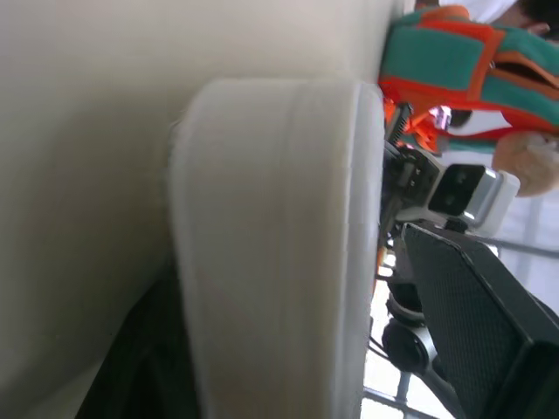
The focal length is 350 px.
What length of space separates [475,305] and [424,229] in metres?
0.03

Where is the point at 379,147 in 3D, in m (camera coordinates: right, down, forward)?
(0.017, -0.011, 0.060)

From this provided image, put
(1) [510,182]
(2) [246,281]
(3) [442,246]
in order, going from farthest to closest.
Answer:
1. (1) [510,182]
2. (3) [442,246]
3. (2) [246,281]

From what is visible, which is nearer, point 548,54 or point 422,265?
point 422,265

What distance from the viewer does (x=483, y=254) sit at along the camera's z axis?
0.237 ft

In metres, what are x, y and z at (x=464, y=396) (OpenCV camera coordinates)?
(0.037, 0.037, 0.068)

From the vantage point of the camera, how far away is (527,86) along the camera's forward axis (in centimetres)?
33.8

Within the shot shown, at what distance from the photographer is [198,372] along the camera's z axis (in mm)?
66

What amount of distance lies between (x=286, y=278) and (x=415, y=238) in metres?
0.06

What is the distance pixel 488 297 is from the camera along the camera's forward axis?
0.06 metres

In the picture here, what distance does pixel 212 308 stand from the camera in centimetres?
6.0

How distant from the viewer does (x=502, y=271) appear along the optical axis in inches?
2.64

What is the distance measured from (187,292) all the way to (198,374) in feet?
0.06

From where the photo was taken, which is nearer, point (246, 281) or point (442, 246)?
point (246, 281)

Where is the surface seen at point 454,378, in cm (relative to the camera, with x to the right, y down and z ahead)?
(3.7, 3.5, 7.1)

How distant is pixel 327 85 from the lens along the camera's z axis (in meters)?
0.06

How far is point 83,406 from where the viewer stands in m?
0.06

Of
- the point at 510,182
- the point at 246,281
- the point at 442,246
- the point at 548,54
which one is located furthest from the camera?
the point at 548,54

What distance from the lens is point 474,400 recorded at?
65 millimetres

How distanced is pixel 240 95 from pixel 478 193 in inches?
8.86

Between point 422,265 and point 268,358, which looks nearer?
point 268,358

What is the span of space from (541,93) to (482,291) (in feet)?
1.23
